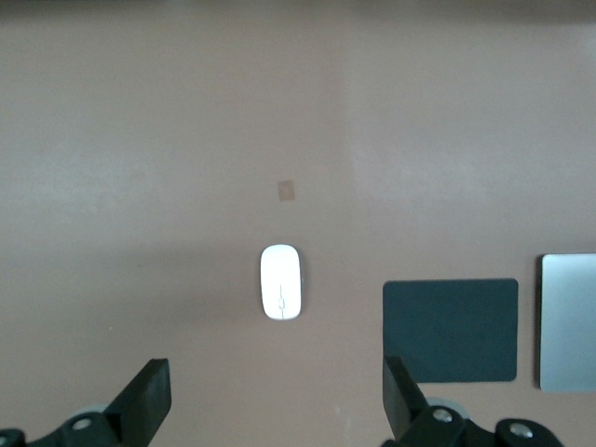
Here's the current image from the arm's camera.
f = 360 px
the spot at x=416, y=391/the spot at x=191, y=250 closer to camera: the spot at x=416, y=391
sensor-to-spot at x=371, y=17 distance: 52.3 cm
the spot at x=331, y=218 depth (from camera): 54.4 cm
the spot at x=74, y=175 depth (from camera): 54.4 cm
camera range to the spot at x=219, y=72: 53.1 cm
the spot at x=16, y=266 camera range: 55.4 cm
